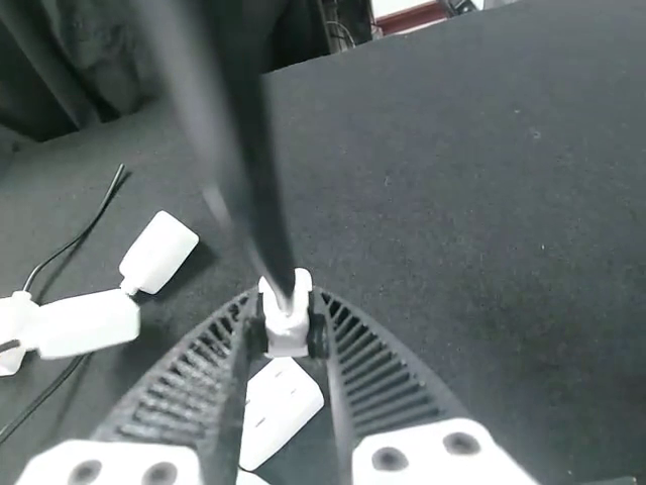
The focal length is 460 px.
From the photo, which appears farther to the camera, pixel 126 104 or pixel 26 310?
pixel 126 104

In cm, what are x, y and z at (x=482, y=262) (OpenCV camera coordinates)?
(9.0, 1.4, 24.8)

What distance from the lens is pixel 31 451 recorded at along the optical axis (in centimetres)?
25.2

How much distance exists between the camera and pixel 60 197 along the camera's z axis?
38.8cm

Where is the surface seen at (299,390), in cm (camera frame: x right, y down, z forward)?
(-0.8, 7.2, 21.4)

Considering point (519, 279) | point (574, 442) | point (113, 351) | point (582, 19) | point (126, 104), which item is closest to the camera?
point (574, 442)

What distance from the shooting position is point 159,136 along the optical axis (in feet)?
1.321

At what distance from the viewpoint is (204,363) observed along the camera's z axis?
9.7 centimetres

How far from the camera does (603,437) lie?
0.188 meters

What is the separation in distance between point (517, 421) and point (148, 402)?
0.171 metres

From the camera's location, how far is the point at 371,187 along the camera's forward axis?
11.83 inches

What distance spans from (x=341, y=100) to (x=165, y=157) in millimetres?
153

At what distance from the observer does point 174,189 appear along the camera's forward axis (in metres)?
0.354

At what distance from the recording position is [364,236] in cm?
27.9

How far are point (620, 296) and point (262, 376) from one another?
174mm

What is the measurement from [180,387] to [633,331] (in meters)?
0.207

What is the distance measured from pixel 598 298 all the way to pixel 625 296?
12mm

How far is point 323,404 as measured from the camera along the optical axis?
0.225 metres

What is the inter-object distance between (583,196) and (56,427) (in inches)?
12.64

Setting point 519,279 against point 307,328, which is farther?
point 519,279

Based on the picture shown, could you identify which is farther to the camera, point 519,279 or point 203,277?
point 203,277

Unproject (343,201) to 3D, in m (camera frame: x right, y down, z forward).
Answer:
(0.018, -0.023, 0.300)

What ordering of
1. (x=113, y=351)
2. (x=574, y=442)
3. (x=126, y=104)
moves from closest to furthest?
1. (x=574, y=442)
2. (x=113, y=351)
3. (x=126, y=104)
